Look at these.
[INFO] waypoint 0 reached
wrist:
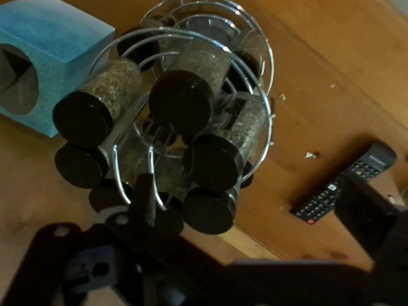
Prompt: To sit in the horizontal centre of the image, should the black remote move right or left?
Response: left

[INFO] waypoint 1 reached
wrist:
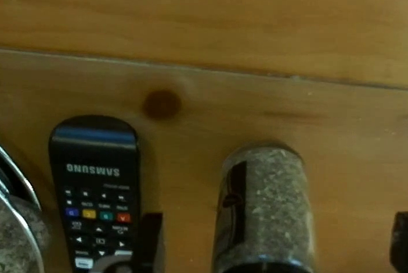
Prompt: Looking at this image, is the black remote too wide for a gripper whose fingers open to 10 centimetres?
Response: No

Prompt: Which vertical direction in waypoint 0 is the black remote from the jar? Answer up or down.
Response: down

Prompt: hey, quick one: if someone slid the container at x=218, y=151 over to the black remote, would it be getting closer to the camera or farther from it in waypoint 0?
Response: farther

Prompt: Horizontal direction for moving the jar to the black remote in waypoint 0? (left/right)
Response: right

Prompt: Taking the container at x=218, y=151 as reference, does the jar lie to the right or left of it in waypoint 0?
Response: left

